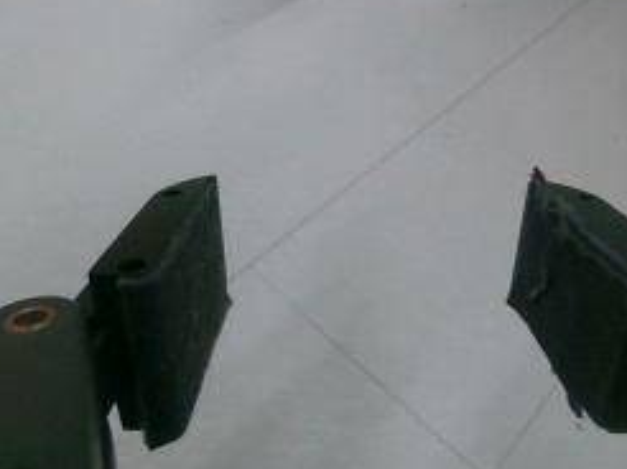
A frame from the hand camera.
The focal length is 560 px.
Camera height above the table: 150mm.
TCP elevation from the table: 61mm.
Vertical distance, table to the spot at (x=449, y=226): 0mm.
